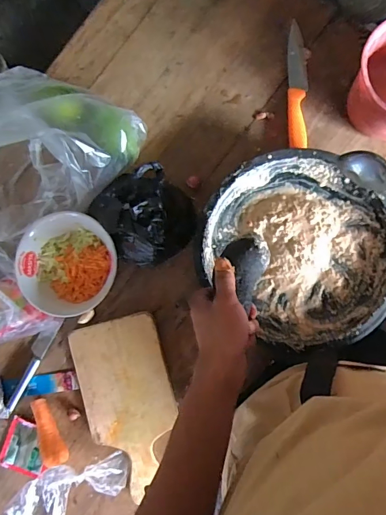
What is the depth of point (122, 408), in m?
0.607
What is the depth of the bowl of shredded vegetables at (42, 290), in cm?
62.1
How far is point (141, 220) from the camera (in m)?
0.546
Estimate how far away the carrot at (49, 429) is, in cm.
62.1
